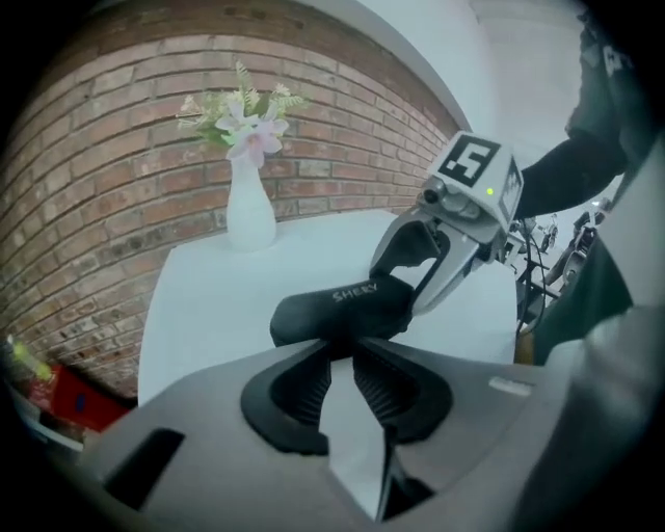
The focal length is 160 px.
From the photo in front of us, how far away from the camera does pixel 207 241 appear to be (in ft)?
1.072

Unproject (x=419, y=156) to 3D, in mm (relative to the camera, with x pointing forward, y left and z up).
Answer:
(727, -462, 613)

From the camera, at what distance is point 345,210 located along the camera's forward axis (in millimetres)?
604

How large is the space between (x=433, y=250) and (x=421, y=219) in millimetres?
51

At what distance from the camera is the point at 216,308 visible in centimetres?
18.0

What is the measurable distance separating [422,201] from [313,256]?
0.219m

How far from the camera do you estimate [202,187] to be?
28.7 cm

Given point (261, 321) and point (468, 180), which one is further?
point (261, 321)

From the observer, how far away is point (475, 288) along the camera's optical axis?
26.3 centimetres

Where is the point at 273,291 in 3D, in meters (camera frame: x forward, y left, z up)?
(0.222, 0.095, -0.041)

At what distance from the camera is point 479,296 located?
24.2cm

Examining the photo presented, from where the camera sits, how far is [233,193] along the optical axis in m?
0.246

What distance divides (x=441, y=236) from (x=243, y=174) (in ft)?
1.064

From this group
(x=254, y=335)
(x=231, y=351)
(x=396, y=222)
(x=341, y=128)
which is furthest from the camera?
(x=341, y=128)

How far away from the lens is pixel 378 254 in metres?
0.203

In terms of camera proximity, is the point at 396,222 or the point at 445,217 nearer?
the point at 445,217

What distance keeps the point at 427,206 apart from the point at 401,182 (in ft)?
2.349
